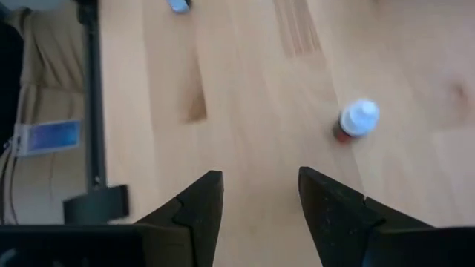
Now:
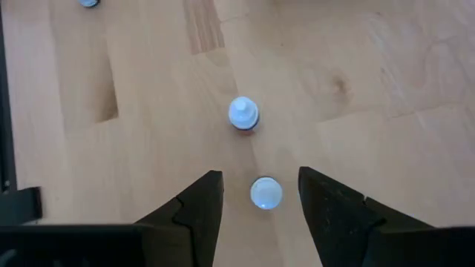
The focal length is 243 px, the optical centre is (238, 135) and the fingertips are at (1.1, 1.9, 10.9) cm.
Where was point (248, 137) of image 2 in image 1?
[348, 146]
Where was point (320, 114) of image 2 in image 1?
[436, 123]
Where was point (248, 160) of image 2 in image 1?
[348, 170]
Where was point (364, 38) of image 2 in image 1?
out of view
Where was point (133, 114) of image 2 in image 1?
[223, 117]
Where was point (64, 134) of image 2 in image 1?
[152, 134]
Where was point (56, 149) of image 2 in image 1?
[144, 148]
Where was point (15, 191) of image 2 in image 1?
[105, 188]
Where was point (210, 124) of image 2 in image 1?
[305, 130]
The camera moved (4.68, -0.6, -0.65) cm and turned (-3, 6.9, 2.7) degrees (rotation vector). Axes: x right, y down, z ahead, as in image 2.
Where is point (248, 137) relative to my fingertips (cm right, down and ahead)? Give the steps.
In image 1: (348, 146)
Lens distortion: small
Corrected for the turn = (348, 146) rotated by (3, -6.9, -2.7) degrees = (314, 129)
Parallax in x = 314 − 248 = 66 px
Pixels from centre = 314 − 238 = 76 px
Depth = (focal length × move right − pixels from centre × move ahead) ÷ parallax = (243 × 4.68 − 76 × (-0.65)) ÷ 66 = (1137.24 − (-49.4)) ÷ 66 = 1186.64 ÷ 66 = 18.0 cm
Right of the camera = (x − centre x) × depth ÷ focal length = (248 − 238) × 18.0 ÷ 243 = 0.7 cm
Down from the camera = (y − centre y) × depth ÷ focal length = (137 − 135) × 18.0 ÷ 243 = 0.1 cm
Offset = (right, down, depth) − fingertips = (0.7, 0.1, 18.0) − (1.1, 1.9, 10.9) = (-0.4, -1.8, 7.1) cm
Would closing now pinch that exact spot? no
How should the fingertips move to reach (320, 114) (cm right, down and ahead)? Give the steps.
In image 1: (436, 123)
Lens distortion: small
Corrected for the turn = (436, 123) rotated by (3, -6.9, -2.7) degrees = (391, 104)
Parallax in x = 391 − 320 = 71 px
Pixels from centre = 391 − 238 = 153 px
Depth = (focal length × move right − pixels from centre × move ahead) ÷ parallax = (243 × 4.68 − 153 × (-0.65)) ÷ 71 = (1137.24 − (-99.45)) ÷ 71 = 1236.69 ÷ 71 = 17.4 cm
Right of the camera = (x − centre x) × depth ÷ focal length = (320 − 238) × 17.4 ÷ 243 = 5.9 cm
Down from the camera = (y − centre y) × depth ÷ focal length = (114 − 135) × 17.4 ÷ 243 = -1.5 cm
Offset = (right, down, depth) − fingertips = (5.9, -1.5, 17.4) − (1.1, 1.9, 10.9) = (4.8, -3.4, 6.5) cm
Would closing now pinch that exact spot? no
